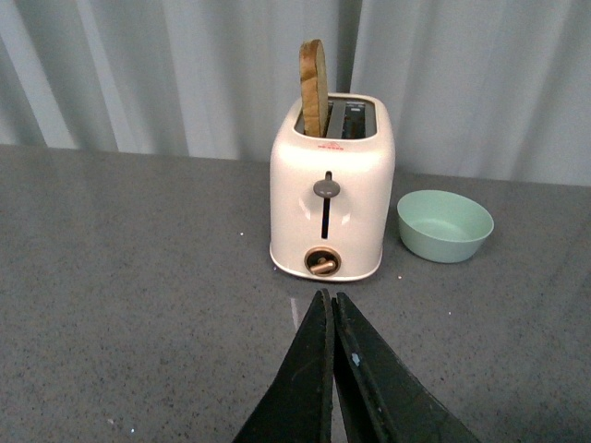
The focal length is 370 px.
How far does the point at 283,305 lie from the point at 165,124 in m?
0.478

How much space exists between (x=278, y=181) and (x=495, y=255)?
0.311 metres

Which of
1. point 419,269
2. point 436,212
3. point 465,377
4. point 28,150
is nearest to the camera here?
point 465,377

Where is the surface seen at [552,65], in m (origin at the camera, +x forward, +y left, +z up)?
(0.550, -0.388, 0.244)

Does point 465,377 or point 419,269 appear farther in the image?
point 419,269

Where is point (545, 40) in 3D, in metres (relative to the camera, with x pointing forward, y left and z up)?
(0.534, -0.366, 0.273)

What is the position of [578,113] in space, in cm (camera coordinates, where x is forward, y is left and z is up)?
(58.4, -45.3, 18.2)

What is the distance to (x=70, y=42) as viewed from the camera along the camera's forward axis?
62.9 centimetres

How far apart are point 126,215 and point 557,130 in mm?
704

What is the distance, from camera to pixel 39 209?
0.565 metres

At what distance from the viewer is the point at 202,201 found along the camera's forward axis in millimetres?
587

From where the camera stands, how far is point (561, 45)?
53.5cm

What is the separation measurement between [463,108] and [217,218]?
43.1cm

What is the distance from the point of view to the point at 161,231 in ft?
1.693

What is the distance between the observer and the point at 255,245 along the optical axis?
1.606 feet

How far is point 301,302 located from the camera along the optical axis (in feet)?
1.326

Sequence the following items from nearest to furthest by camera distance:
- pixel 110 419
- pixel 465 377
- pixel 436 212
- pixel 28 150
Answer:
pixel 110 419 → pixel 465 377 → pixel 436 212 → pixel 28 150

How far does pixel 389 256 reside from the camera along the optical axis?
474 mm

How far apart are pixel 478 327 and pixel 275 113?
17.98 inches

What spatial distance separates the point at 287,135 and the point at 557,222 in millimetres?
445

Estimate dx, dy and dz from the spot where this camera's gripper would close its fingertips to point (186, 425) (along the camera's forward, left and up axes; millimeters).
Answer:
(187, 94, -136)

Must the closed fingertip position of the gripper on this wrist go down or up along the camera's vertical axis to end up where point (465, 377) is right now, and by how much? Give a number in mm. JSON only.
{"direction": "down", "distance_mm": 113}

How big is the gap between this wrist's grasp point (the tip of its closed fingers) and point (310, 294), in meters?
0.318

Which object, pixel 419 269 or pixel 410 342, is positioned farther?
pixel 419 269

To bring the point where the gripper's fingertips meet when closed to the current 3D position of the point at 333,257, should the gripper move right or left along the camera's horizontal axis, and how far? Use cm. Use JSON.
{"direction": "right", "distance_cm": 3.2}

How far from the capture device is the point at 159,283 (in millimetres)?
427

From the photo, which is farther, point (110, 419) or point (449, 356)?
point (449, 356)
